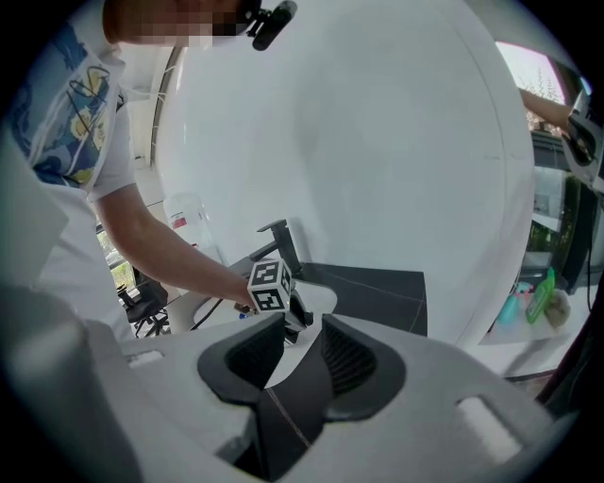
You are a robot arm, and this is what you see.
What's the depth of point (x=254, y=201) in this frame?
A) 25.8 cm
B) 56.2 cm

B)

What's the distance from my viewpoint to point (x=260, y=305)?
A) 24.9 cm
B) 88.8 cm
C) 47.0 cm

A)

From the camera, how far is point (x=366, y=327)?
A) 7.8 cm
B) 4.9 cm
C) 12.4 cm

A)

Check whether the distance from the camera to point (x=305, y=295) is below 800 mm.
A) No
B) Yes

B)

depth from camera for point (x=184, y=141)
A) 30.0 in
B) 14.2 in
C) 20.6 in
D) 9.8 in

A)

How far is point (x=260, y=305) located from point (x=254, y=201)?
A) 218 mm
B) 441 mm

B)

